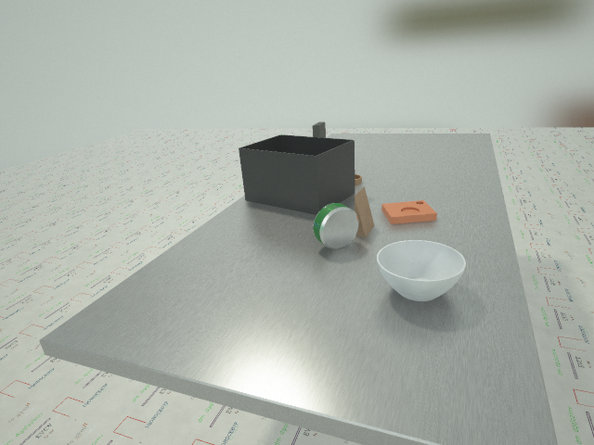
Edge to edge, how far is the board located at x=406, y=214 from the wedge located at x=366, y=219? 1.4 inches
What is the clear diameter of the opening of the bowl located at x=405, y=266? 4.8 inches
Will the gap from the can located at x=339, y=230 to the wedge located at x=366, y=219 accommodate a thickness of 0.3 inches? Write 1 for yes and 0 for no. 1
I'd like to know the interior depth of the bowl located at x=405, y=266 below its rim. 2.0 inches
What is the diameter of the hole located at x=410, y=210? 1.6 inches
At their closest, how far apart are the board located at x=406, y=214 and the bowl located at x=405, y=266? 7.7 inches
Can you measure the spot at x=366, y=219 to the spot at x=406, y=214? 4.0 inches
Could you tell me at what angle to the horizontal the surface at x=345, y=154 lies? 90 degrees
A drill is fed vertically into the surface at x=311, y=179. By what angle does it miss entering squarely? 90 degrees
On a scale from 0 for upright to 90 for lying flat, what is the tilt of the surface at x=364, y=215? 13 degrees
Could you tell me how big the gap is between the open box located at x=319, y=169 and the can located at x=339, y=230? 5.5 inches
